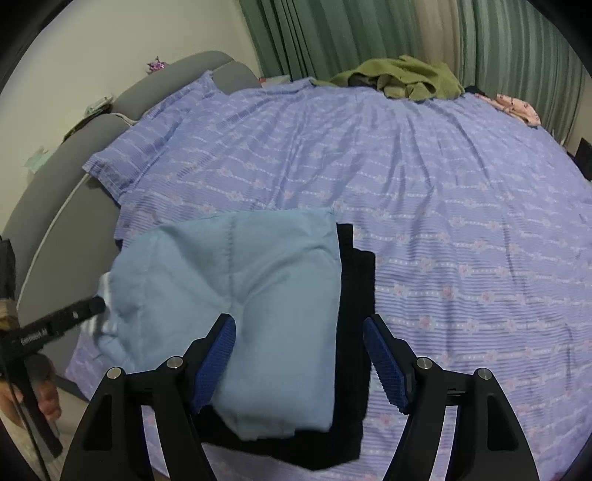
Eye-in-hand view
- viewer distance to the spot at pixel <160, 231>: 15.0 centimeters.
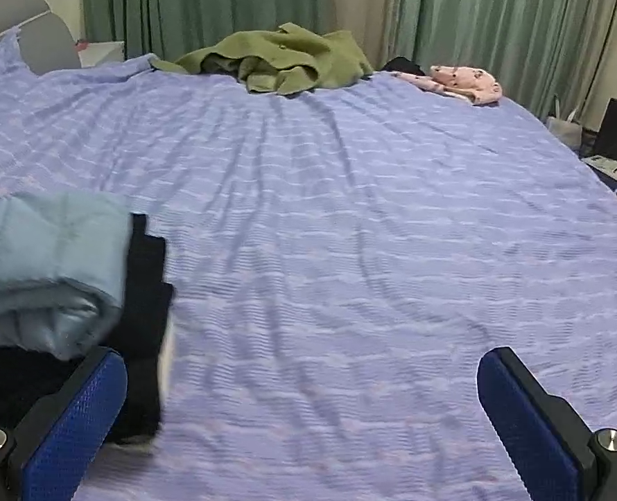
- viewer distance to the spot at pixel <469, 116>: 132.5 centimeters.
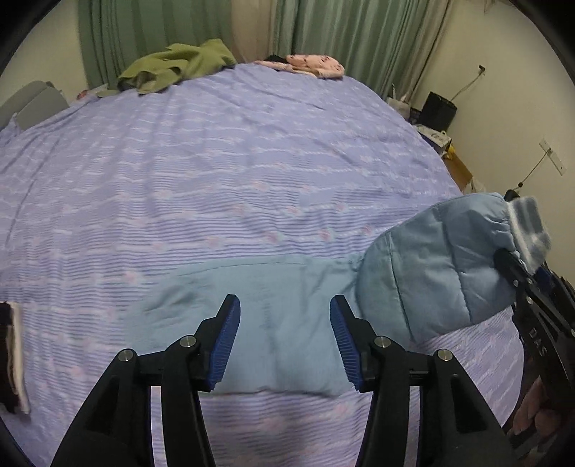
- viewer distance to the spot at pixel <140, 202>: 32.1 centimeters.
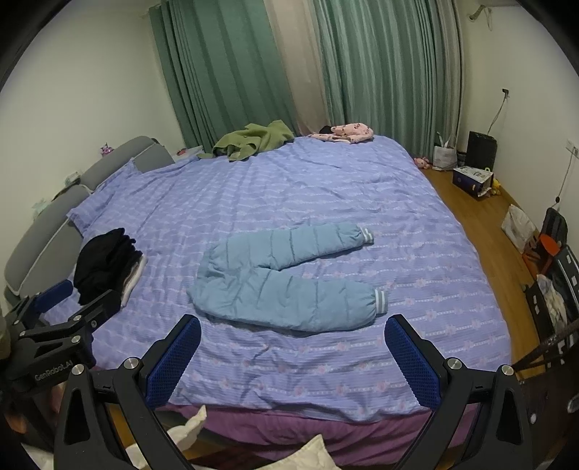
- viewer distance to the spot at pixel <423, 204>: 75.9 centimeters.
